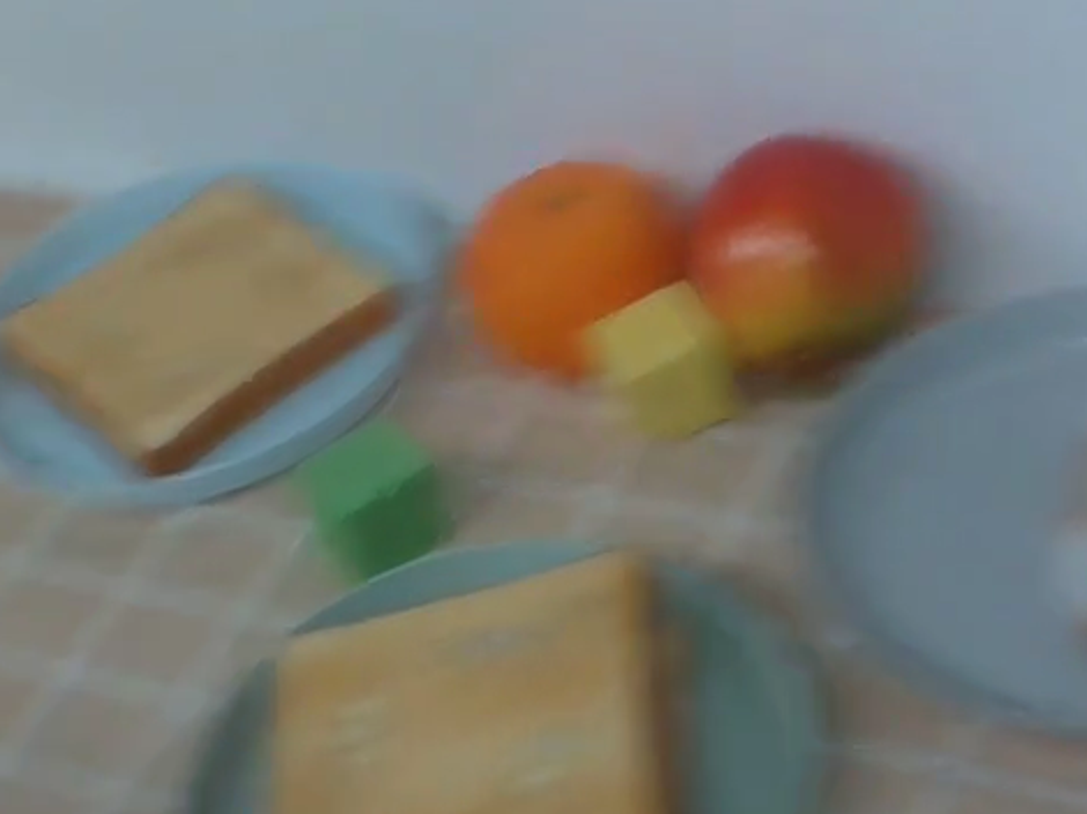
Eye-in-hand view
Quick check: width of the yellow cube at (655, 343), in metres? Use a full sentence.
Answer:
Side to side, the width of the yellow cube at (655, 343) is about 0.040 metres.
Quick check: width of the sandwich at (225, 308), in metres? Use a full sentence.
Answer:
Side to side, the width of the sandwich at (225, 308) is about 0.118 metres.
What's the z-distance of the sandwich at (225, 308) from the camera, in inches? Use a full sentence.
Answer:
The estimated depth of the sandwich at (225, 308) from the camera is 30.6 inches.
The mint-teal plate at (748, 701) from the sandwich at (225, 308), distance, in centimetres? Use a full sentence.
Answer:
A string stretched from the mint-teal plate at (748, 701) to the sandwich at (225, 308) would measure 27.1 centimetres.
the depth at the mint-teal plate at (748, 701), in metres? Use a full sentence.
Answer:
The distance from the camera to the mint-teal plate at (748, 701) is 0.621 metres.
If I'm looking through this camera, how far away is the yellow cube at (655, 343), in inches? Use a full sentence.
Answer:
The z-distance from the camera to the yellow cube at (655, 343) is 27.4 inches.
